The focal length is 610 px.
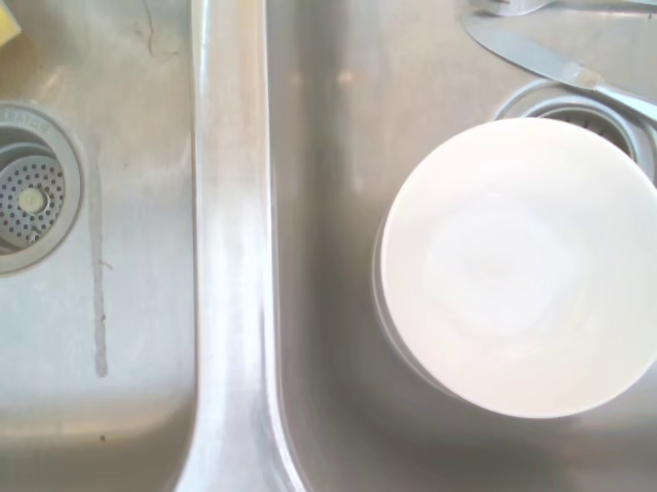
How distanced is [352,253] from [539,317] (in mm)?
146

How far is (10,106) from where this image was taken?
0.440 m

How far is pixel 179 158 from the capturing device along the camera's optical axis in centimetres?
43.3

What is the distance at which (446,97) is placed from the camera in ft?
1.395

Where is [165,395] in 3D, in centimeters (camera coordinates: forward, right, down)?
(42.3, -11.7, 10.0)

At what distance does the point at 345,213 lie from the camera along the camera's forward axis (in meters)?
0.421

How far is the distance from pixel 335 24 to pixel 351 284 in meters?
0.180

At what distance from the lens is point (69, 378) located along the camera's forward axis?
1.396 feet

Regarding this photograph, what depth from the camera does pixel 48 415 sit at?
1.392 feet

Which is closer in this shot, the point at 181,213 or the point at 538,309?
the point at 538,309

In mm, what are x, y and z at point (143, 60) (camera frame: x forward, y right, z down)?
(438, -137, -133)

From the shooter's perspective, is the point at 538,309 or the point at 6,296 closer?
the point at 538,309

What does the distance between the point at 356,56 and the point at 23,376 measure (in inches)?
12.54

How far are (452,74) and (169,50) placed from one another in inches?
7.82

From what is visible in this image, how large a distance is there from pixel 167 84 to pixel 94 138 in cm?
6.4

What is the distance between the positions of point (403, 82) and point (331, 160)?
0.075m

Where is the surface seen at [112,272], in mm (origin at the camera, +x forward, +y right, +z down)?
(429, -156, 16)

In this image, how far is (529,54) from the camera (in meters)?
0.424

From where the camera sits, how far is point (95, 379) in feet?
1.395

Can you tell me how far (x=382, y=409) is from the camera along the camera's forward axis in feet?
1.357
